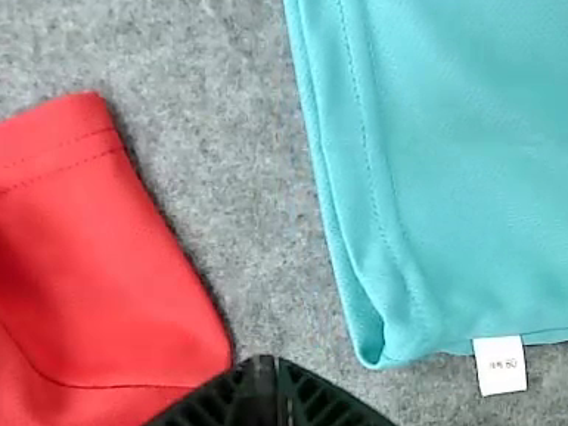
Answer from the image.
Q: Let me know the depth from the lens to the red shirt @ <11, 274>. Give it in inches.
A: 8.0 inches.
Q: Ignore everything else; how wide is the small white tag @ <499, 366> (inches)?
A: 0.6 inches.
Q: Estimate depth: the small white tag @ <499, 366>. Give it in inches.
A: 8.4 inches.
